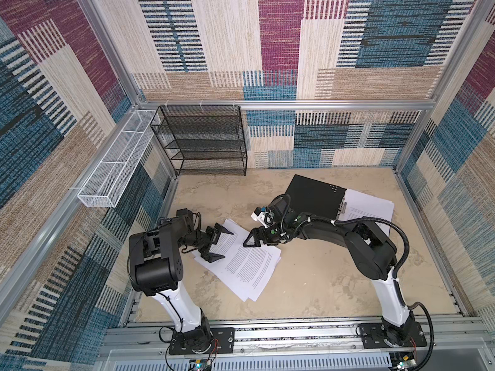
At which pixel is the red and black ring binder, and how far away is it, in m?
(320, 199), 1.114 m
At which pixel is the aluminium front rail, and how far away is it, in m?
(140, 341), 0.766 m
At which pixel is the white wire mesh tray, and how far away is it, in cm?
(140, 127), 91.6 cm
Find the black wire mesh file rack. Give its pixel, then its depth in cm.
(200, 140), 112.9 cm
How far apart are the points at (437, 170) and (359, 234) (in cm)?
62.9
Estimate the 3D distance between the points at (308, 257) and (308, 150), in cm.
54.1
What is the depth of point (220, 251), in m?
0.951
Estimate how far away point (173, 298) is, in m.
0.544
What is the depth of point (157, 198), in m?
1.128
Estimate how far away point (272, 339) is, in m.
0.763
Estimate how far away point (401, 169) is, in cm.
124.8
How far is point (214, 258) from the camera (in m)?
0.873
